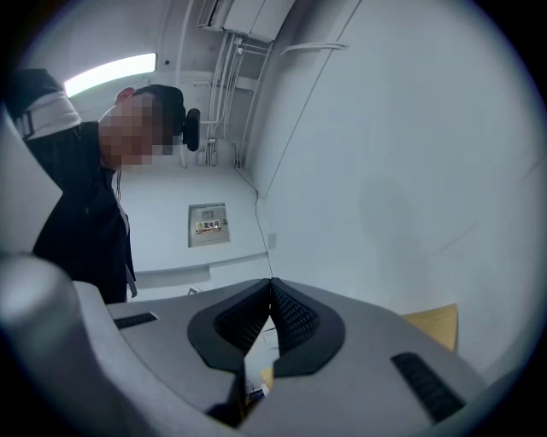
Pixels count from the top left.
closer to camera (point x=256, y=107 vs point x=318, y=277) = point x=318, y=277
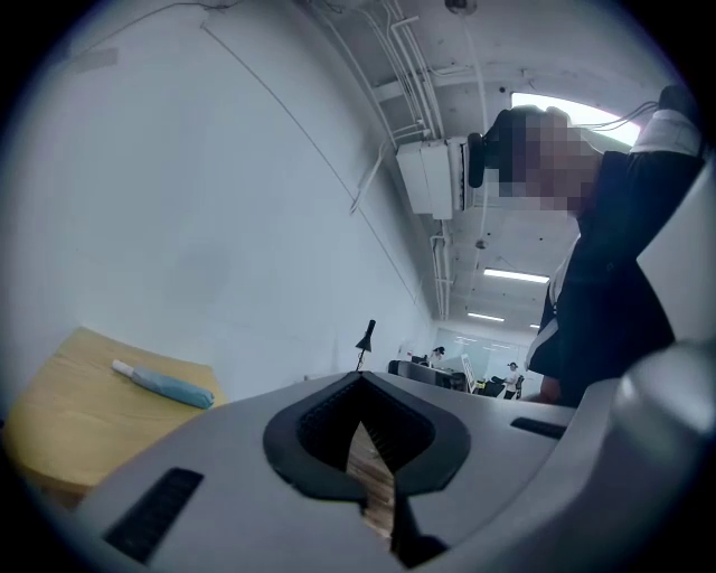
closer to camera (point x=380, y=251 vs point x=329, y=172) = point x=329, y=172
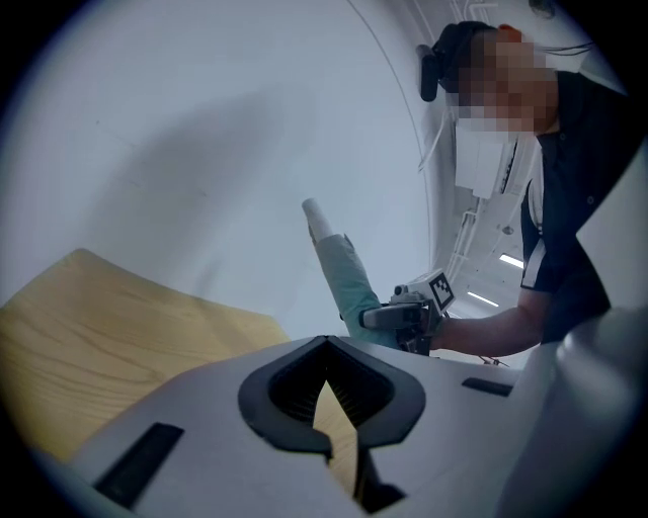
closer to camera (point x=262, y=275 vs point x=390, y=241) = point x=262, y=275
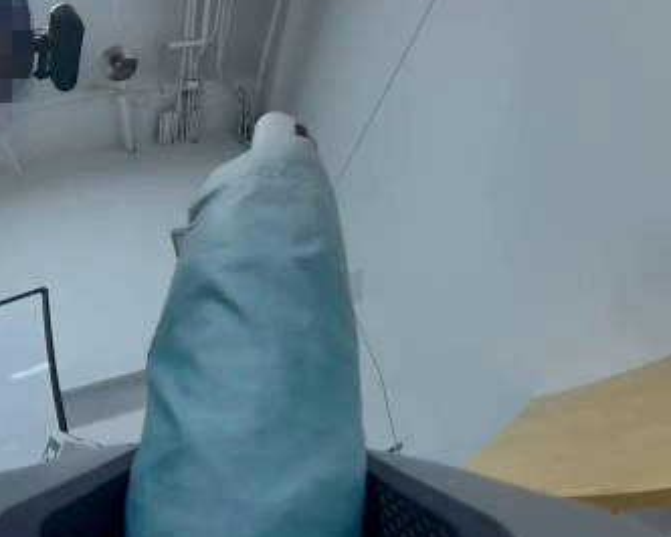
closer to camera (point x=502, y=469 vs point x=93, y=154) = point x=502, y=469
